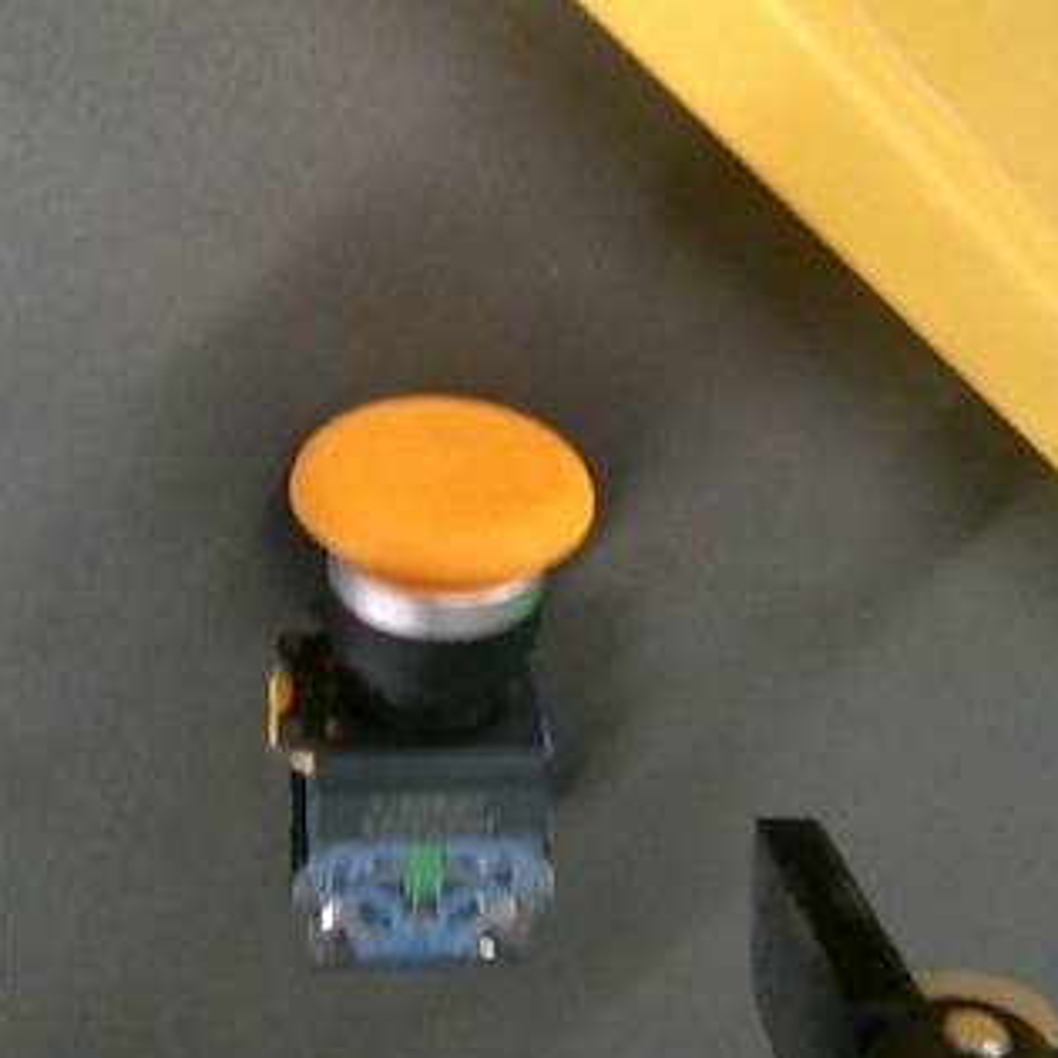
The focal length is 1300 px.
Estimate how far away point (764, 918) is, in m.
0.143
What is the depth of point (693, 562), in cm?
20.2
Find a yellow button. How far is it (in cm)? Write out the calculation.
Pixel: (441, 495)
Endpoints: (290, 493), (592, 493)
Apparent span = 592 − 290 = 302 px
True span ≈ 3.9 cm
Depth = focal length × true span ÷ apparent span = 1300 × 3.9 ÷ 302 = 16.8 cm
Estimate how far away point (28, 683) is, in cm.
19.6
